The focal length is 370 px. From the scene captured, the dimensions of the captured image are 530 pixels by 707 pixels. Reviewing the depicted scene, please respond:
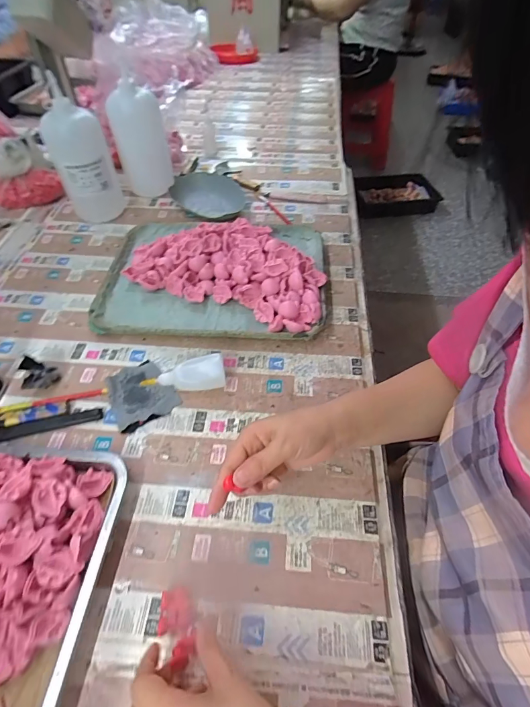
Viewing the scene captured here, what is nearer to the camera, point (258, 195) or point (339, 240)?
point (339, 240)

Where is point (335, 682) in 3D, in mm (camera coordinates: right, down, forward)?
(56, 258, 294)

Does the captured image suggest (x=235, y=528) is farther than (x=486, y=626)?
Yes

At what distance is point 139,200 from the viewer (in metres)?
0.740

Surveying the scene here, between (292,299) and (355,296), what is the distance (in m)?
0.113

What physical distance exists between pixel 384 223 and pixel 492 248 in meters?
0.507

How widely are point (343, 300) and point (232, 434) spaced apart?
0.893 feet

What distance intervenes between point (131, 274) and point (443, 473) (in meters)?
0.504

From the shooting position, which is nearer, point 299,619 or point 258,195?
point 299,619

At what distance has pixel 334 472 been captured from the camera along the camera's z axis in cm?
40.3

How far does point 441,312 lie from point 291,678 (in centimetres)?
146.4

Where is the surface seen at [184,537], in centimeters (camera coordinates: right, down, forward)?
(-7.8, 17.9, 36.5)

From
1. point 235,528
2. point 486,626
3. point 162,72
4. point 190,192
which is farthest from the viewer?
point 162,72

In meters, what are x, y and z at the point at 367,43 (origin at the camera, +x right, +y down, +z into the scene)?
(0.461, -1.388, 1.677)

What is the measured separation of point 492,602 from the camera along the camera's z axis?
0.238 meters

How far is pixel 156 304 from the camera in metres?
0.568

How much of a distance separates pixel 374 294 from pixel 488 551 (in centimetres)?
143.0

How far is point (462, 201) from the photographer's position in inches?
75.83

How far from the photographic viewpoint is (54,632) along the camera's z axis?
30.7cm

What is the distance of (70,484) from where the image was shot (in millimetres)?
370

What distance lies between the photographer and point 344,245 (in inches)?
25.90

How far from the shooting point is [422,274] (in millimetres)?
1659

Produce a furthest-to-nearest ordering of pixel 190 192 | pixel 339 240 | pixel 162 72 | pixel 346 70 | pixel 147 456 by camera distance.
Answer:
pixel 346 70 → pixel 162 72 → pixel 190 192 → pixel 339 240 → pixel 147 456
